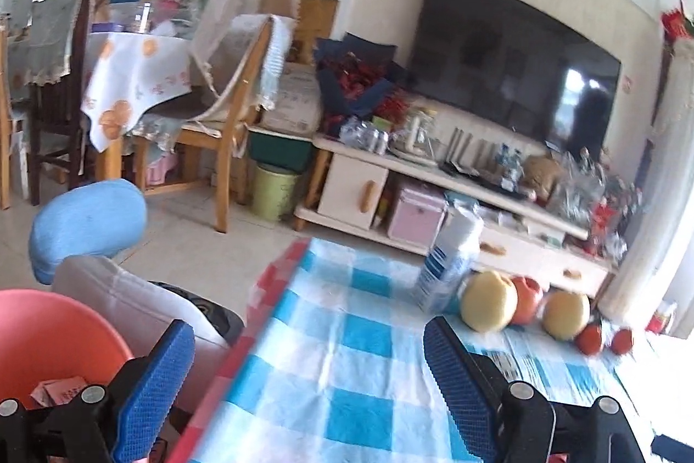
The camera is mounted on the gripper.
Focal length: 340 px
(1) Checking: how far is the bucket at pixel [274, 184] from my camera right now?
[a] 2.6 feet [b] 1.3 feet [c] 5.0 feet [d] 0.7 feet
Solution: [c]
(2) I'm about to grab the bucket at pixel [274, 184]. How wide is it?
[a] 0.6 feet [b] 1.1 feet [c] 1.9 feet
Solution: [a]
